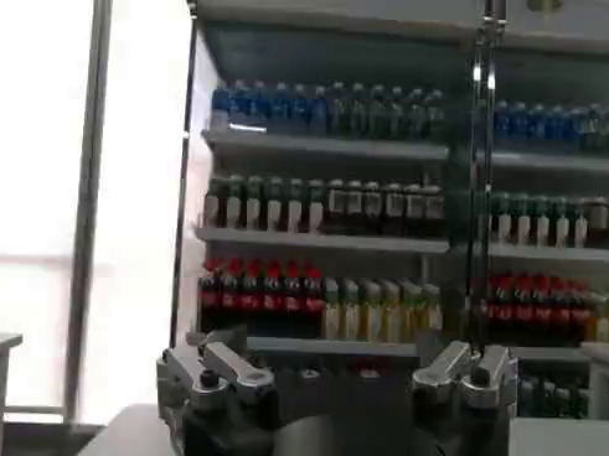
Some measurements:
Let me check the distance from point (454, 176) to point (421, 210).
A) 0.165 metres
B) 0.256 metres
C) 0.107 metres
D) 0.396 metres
A
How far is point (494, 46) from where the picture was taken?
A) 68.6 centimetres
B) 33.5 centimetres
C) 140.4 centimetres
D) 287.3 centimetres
C
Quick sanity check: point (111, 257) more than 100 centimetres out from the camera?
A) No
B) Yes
B
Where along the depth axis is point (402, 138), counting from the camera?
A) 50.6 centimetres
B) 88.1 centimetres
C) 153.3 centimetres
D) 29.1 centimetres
C
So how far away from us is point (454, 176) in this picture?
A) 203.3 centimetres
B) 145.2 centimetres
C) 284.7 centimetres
B
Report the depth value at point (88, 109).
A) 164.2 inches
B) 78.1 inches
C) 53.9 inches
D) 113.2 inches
B
